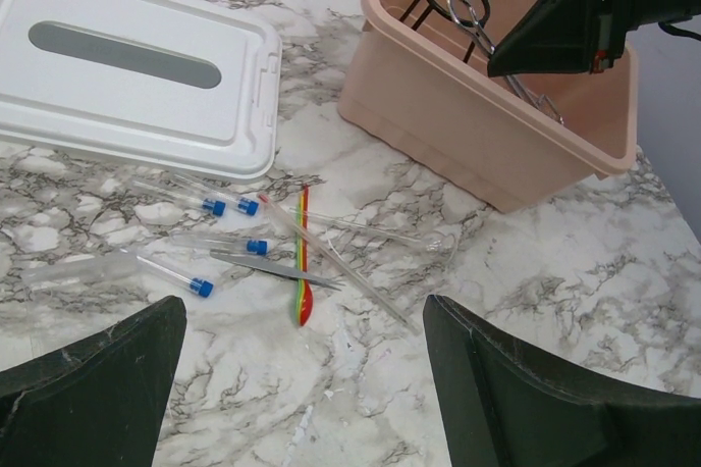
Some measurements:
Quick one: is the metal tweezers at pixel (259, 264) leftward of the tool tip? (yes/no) Yes
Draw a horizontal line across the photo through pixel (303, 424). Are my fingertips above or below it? Above
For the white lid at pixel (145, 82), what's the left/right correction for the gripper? 164 millimetres left
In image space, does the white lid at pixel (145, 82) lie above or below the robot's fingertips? Above
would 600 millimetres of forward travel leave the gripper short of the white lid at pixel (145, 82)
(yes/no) No
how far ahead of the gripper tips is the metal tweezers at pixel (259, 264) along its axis Around 163 millimetres
